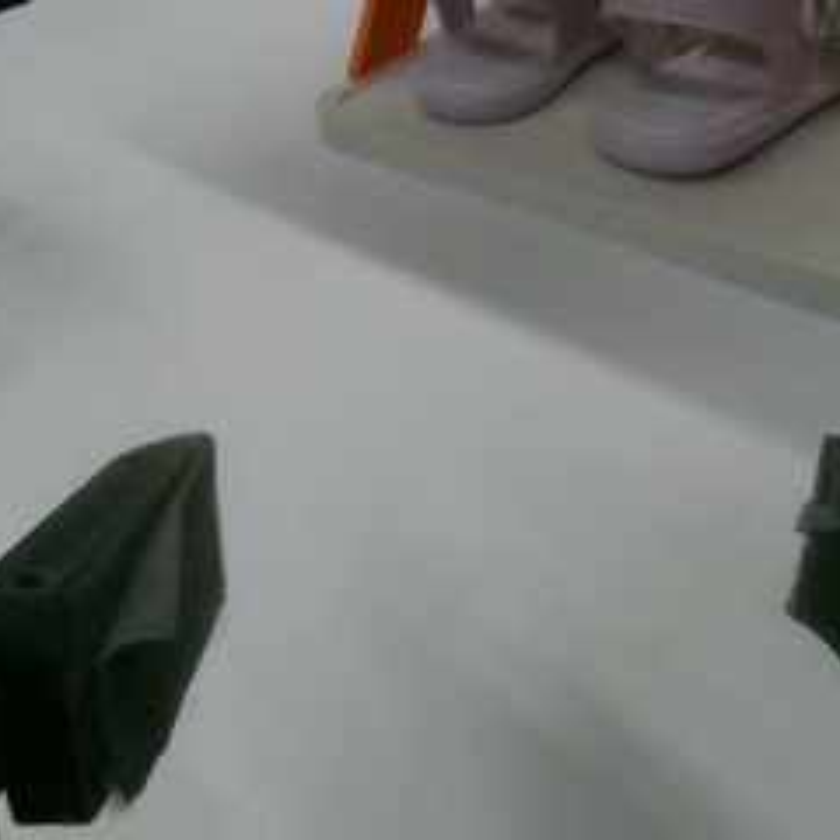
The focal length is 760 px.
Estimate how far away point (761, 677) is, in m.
0.141
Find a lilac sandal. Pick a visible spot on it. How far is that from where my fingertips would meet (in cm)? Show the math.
Where the fingertips would meet: pixel (500, 464), depth ≈ 11.2 cm
Lilac sandal: pixel (519, 43), depth ≈ 30.0 cm
Forward = object depth - fingertip depth = 30.0 - 11.2 = 18.8 cm
Right of the fingertips ≈ 2.3 cm
Down from the fingertips ≈ -15.6 cm
Total distance = √(forward² + right² + down²) = √(18.8² + 2.3² + (-15.6)²) = 24.5 cm
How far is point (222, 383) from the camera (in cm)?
21.5
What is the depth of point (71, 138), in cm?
34.3
